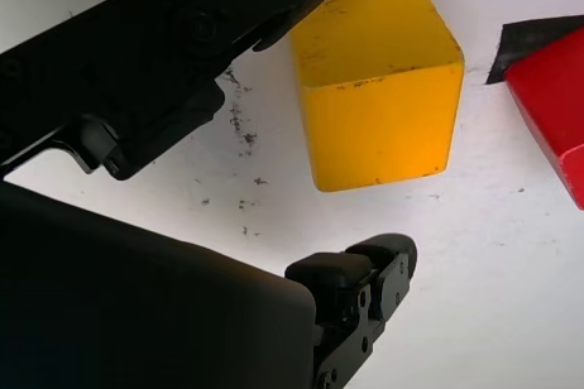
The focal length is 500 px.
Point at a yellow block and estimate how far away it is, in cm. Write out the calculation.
Location: (378, 54)
Edge pixels: (301, 97), (463, 70)
Apparent size = √((463 - 301)² + (97 - 70)²) = 164 px
True size ≈ 4.6 cm
Distance = focal length · true size / apparent size = 500 · 4.6 / 164 = 14.0 cm
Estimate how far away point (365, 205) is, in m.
0.27
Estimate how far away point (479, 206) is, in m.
0.28
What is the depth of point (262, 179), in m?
0.24
